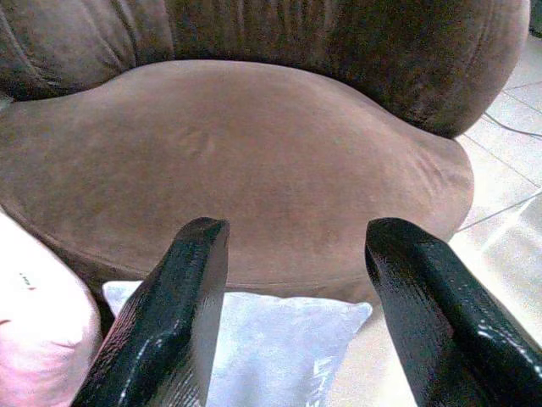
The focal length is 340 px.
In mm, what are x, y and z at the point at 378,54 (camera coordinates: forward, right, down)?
(644, 204, -274)

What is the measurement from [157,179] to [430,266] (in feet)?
1.28

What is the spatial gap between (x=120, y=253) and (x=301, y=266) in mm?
202

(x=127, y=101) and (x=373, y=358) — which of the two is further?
(x=373, y=358)

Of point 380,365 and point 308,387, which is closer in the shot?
point 308,387

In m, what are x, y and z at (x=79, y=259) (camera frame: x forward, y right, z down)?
(0.391, -0.217, 0.066)

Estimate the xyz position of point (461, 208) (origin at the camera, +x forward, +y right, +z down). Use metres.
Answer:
(0.524, 0.292, 0.011)

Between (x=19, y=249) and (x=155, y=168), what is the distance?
0.17 m

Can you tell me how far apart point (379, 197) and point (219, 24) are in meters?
0.48

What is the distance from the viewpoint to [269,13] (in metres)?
0.68

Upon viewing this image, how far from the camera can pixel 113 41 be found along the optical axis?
60.0 cm

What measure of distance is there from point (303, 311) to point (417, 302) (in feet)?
1.03

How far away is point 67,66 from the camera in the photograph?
1.770 feet

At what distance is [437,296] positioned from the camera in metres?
0.06

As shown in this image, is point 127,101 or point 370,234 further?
point 127,101

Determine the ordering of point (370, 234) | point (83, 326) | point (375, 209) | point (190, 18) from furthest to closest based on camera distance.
1. point (190, 18)
2. point (375, 209)
3. point (83, 326)
4. point (370, 234)

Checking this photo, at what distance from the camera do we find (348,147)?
1.674 feet

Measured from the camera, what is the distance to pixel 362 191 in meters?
0.46

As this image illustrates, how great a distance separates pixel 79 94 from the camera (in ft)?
1.83

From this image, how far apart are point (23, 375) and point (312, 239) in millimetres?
323

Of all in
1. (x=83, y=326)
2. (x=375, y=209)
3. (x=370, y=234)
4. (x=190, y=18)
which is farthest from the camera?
(x=190, y=18)

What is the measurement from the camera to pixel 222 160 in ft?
1.46

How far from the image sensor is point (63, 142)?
0.46 meters
